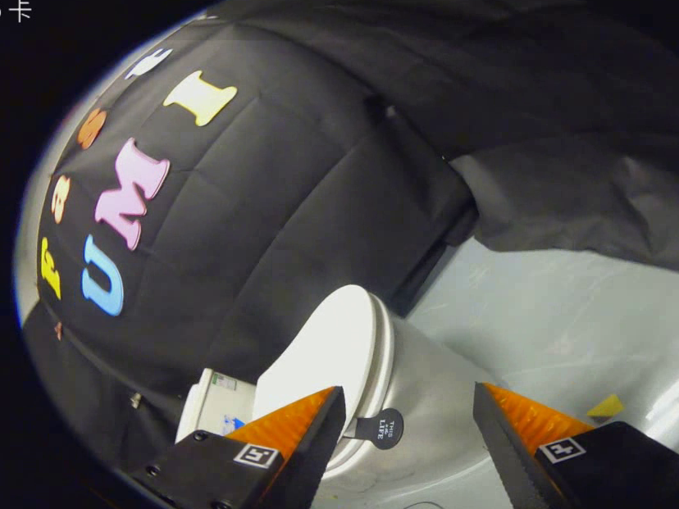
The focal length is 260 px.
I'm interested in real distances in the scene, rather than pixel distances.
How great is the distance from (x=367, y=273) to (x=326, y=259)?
6.93 inches

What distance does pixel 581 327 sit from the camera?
400 millimetres

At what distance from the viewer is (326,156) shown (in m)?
0.835

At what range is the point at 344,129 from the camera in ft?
2.656

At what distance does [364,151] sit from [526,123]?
537 millimetres

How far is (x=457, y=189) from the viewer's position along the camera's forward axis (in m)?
0.964

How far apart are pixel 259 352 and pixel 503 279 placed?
101.7 centimetres

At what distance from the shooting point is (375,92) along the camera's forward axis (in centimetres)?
73.1

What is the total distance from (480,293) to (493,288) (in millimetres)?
49

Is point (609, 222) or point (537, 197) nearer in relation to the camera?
point (609, 222)

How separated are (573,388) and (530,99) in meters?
0.758

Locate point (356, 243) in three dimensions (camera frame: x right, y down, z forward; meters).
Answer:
(0.060, -0.044, 0.963)

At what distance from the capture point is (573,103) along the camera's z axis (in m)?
0.276

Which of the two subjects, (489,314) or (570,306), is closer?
(570,306)

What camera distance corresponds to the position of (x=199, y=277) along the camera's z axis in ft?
2.919

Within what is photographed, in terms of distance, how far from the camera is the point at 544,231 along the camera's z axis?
64.3 centimetres

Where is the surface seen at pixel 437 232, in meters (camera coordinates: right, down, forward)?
(0.389, -0.107, 1.010)

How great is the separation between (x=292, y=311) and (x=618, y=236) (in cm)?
111.9

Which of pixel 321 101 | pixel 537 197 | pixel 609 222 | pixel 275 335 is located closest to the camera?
pixel 609 222

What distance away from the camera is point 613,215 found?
0.367 m

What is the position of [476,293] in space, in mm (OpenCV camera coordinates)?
(450, 146, 787)

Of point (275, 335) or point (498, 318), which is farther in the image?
point (275, 335)

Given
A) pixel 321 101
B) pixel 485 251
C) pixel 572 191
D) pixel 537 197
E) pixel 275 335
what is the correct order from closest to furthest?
pixel 572 191 < pixel 537 197 < pixel 321 101 < pixel 485 251 < pixel 275 335
